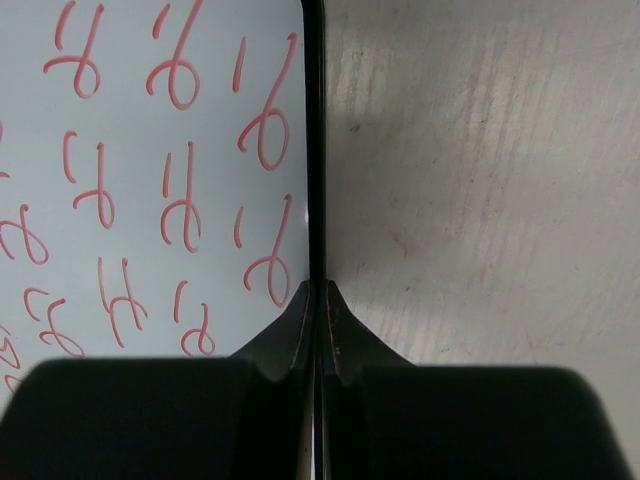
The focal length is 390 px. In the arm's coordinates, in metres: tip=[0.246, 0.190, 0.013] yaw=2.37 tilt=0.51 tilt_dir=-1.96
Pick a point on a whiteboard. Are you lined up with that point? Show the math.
Whiteboard: pixel (154, 237)
Spot straight below the gripper: (317, 283)
Gap right in the picture ≈ -0.068 m
Gap up in the picture ≈ 0.014 m
Picture right, in the arm's axes = (cos(yaw), sin(yaw)) = (cos(2.37), sin(2.37)) = (-0.717, 0.697)
Picture up, in the arm's axes = (-sin(yaw), cos(yaw)) = (-0.697, -0.717)
Move = gap right * picture right + gap up * picture up = -0.068 * (-0.717, 0.697) + 0.014 * (-0.697, -0.717) = (0.039, -0.057) m
Goal = tip + move = (0.246, 0.190) + (0.039, -0.057) = (0.285, 0.133) m
Length of the move = sqrt(0.039^2 + (-0.057)^2) = 0.069 m
Lined up (within 0.02 m)? 0.069 >= 0.02, so no
